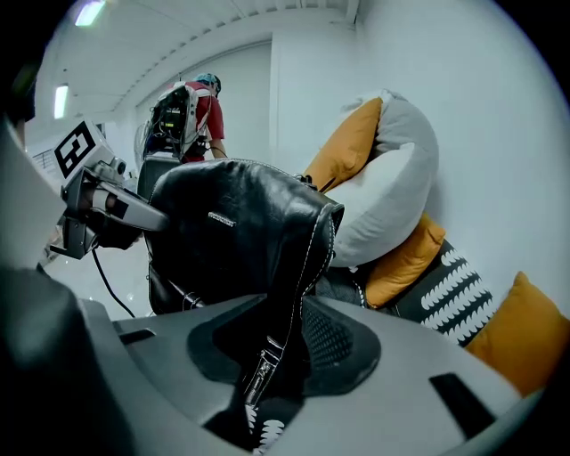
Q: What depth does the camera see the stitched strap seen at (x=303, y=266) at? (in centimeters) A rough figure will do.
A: Its depth is about 10 centimetres.
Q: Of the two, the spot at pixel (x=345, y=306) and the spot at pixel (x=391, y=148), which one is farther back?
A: The spot at pixel (x=391, y=148) is the more distant one.
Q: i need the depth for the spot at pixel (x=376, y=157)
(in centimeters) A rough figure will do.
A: Approximately 28 centimetres.
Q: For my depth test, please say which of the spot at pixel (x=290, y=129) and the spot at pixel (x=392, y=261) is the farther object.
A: I'd go with the spot at pixel (x=290, y=129).
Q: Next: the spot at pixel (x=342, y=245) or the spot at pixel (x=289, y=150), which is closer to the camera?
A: The spot at pixel (x=342, y=245) is nearer.
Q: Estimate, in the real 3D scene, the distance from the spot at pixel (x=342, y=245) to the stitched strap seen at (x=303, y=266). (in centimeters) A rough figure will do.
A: Looks like 29 centimetres.
